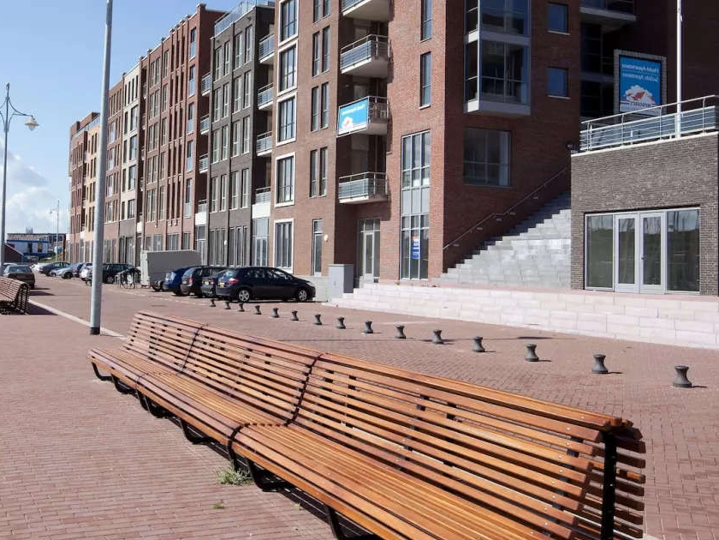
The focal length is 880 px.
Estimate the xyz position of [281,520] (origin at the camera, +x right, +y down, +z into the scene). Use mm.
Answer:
(-514, 1611, 5696)

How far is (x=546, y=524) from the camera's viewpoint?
164 inches

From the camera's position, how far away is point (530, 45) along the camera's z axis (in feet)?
119

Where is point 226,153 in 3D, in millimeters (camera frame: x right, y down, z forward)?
(-8720, -7653, 56423)

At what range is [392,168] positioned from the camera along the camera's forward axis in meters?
38.6

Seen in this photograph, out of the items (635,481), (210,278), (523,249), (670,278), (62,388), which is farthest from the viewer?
(210,278)

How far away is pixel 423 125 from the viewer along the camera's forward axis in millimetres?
36304

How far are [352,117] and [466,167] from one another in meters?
6.74

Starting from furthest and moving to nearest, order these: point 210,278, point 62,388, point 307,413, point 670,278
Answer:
point 210,278
point 670,278
point 62,388
point 307,413

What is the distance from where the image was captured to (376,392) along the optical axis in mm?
5961

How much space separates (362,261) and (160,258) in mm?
14667

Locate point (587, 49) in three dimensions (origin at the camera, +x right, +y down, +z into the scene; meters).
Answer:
(10.42, -10.21, 41.60)

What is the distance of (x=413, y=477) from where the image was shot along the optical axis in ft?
17.3

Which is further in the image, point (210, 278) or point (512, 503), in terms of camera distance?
point (210, 278)

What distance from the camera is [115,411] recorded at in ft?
30.1

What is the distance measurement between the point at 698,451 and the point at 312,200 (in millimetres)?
36176

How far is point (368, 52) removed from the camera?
3930 centimetres

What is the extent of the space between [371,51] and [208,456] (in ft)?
111

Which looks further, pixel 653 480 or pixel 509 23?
pixel 509 23

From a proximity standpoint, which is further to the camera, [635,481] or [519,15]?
[519,15]

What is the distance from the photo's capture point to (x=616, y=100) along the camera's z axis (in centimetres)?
3746

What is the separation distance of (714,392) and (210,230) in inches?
1925

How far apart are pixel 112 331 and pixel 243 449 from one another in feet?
45.2
